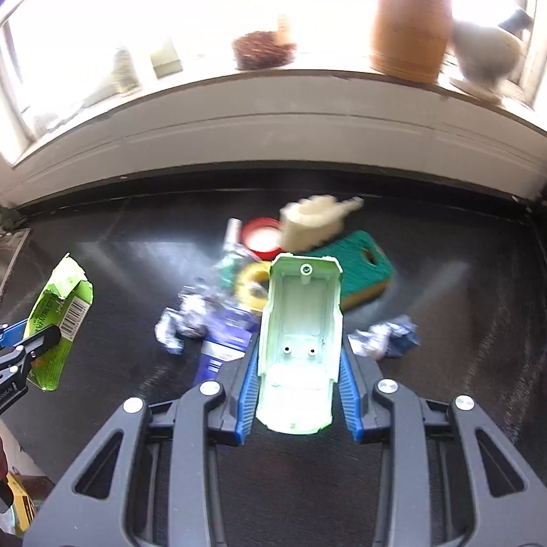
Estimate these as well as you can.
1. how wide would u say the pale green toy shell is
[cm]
3.4 centimetres, roughly.
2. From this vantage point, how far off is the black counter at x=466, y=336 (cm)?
The camera is 24.2 centimetres from the black counter.
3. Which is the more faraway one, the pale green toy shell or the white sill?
The white sill is further.
